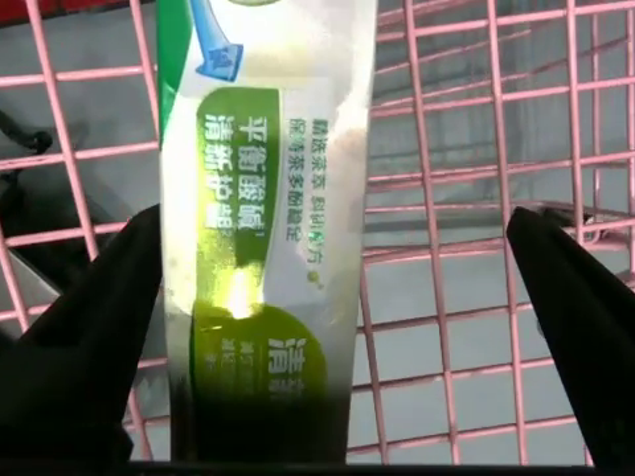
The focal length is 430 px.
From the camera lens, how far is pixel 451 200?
2.283 ft

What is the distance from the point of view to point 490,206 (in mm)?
692

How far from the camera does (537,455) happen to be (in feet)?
2.56

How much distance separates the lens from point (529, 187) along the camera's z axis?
0.68 metres

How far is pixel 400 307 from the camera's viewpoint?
74.0cm

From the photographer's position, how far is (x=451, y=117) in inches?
26.26

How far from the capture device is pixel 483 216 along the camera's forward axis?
0.69m

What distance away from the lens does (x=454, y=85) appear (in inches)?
26.05
